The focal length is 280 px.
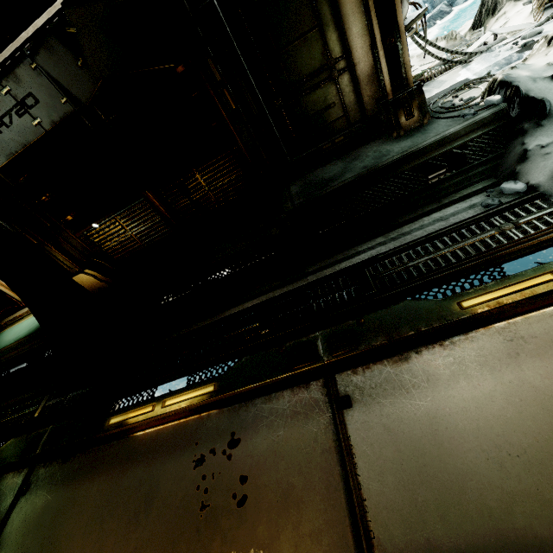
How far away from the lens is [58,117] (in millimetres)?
3463

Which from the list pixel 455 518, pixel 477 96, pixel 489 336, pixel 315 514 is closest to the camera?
pixel 455 518

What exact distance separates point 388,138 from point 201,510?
14.0ft

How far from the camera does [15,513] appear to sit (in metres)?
2.81

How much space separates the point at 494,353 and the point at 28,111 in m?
5.39

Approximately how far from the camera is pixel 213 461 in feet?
7.21

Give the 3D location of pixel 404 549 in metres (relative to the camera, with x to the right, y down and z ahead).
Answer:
(0.65, 1.39, 1.41)

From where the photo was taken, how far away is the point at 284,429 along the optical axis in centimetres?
211

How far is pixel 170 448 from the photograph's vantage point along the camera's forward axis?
2467 mm

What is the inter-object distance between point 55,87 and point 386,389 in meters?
4.74

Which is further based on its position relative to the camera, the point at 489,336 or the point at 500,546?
the point at 489,336

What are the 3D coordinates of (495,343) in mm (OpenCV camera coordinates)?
(1458, 446, 1841)

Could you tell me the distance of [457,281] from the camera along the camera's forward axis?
7.68 feet

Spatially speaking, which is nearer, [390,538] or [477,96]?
[390,538]

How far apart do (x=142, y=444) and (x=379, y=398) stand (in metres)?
2.26

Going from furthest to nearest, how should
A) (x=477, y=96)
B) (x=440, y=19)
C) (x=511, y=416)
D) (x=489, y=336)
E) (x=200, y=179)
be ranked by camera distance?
(x=440, y=19), (x=200, y=179), (x=477, y=96), (x=489, y=336), (x=511, y=416)

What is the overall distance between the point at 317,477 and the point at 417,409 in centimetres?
79

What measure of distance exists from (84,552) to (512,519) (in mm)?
2973

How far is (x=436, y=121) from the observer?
10.7 feet

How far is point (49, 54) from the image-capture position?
120 inches

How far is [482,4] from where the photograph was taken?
576 centimetres

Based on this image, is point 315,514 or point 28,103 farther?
point 28,103

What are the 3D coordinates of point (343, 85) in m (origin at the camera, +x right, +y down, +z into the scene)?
(0.83, -2.38, 3.43)
